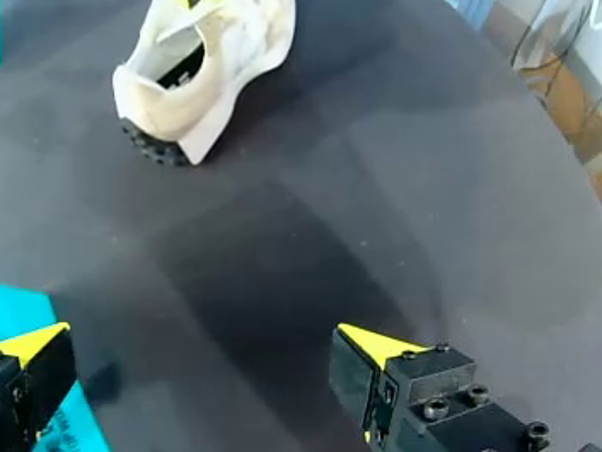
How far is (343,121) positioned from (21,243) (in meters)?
0.391

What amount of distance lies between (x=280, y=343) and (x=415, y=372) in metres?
0.252

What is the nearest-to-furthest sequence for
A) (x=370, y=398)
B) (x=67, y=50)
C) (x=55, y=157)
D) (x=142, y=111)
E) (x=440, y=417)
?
(x=440, y=417)
(x=370, y=398)
(x=142, y=111)
(x=55, y=157)
(x=67, y=50)

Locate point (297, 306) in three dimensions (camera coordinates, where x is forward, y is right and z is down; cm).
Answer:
(32.5, -0.1, 7.3)

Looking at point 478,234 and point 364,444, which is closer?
point 364,444

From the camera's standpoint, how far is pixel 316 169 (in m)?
0.358

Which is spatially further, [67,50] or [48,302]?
[67,50]

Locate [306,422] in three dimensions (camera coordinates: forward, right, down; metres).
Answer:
(0.299, 0.015, 0.179)

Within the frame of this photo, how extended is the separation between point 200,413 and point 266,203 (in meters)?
0.211

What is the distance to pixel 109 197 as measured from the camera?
0.342 m

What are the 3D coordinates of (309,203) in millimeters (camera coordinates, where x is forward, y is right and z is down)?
(349, 8, -21)

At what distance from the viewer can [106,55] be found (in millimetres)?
390

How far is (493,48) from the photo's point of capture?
41.2cm

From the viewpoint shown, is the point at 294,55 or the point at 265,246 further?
the point at 294,55

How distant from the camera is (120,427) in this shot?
285 mm

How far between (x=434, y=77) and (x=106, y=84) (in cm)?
40.7

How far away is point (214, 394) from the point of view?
0.301 m

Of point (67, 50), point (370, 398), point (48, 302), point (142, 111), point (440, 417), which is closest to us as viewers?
point (440, 417)

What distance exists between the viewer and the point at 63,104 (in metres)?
0.370

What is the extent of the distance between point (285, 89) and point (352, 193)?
0.450ft

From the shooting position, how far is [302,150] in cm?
36.2

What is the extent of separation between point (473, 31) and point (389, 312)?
1.284 ft

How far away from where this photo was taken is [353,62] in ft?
1.289
